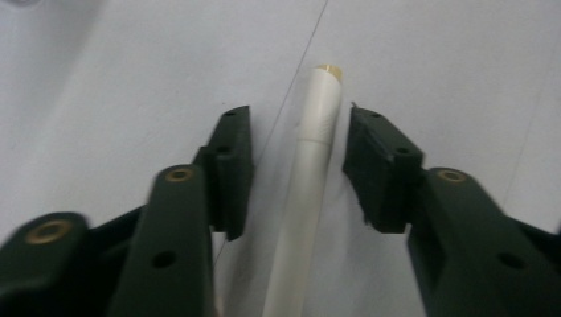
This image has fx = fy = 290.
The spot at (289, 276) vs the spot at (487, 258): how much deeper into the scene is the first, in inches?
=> 1.8 inches
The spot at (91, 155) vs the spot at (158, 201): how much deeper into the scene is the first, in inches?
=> 1.7 inches
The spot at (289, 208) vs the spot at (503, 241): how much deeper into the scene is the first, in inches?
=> 1.8 inches
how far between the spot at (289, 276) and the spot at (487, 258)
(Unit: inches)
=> 2.4 inches
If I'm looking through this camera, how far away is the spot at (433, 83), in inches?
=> 4.4 inches
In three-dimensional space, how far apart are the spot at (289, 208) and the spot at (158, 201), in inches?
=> 1.9 inches
